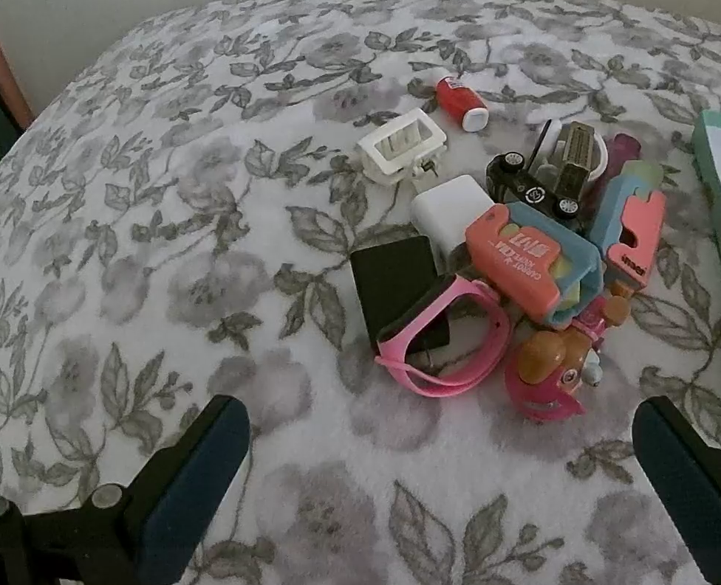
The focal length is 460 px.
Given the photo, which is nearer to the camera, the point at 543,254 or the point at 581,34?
the point at 543,254

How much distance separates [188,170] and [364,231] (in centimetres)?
18.0

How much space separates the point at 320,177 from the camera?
30.3 cm

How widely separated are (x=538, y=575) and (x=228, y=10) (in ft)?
2.46

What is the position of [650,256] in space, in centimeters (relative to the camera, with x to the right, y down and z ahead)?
(15.3, -1.8, 20.5)

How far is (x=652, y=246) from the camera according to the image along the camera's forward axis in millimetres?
208

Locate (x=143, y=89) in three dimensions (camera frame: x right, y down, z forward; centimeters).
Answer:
(-28.3, -24.5, 48.4)

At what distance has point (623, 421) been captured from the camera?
0.18 m

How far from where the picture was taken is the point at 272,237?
0.29 m

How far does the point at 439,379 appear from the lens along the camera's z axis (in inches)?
7.92

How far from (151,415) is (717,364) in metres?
0.32

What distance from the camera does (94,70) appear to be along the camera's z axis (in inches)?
23.61

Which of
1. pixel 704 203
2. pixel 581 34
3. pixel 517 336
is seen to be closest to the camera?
pixel 517 336

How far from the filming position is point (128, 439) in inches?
9.32

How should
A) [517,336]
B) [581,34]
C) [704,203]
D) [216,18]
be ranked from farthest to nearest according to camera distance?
[216,18], [581,34], [704,203], [517,336]

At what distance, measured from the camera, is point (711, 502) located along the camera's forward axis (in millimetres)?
58

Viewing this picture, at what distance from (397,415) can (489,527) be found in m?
0.07

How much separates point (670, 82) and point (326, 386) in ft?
1.21

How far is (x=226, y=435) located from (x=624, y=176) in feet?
0.80

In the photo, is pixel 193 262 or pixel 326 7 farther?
pixel 326 7

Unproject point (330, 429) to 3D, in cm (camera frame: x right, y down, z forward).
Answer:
(-1.6, 6.7, 21.6)

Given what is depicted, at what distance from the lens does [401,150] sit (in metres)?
0.28

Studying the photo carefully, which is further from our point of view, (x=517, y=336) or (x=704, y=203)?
(x=704, y=203)
